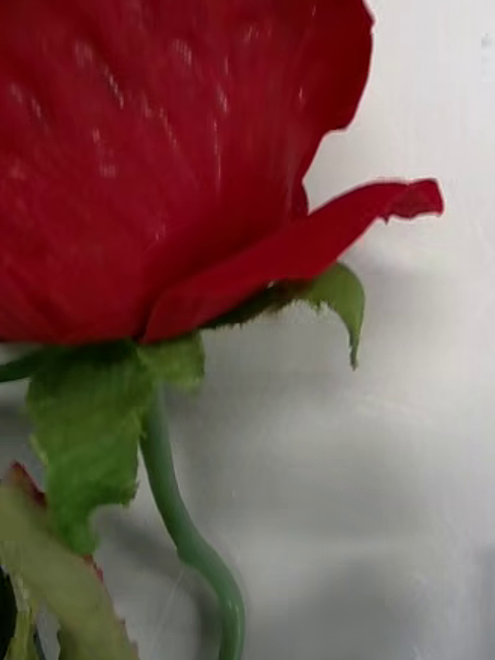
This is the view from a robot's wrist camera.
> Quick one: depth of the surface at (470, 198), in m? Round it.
0.12 meters.
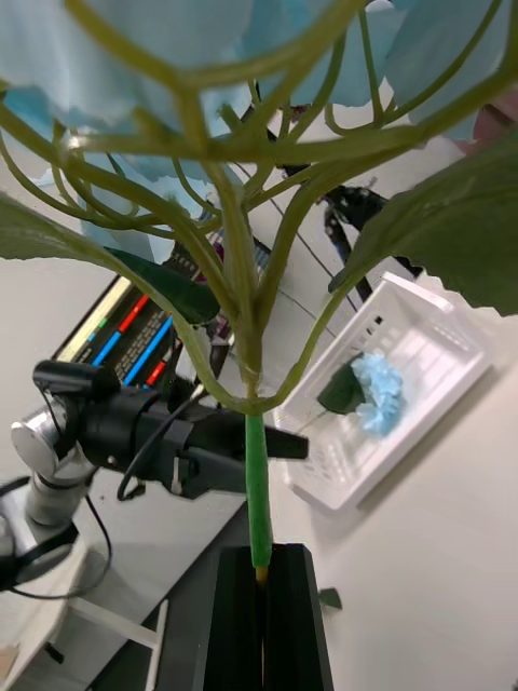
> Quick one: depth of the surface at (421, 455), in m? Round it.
0.63 meters.
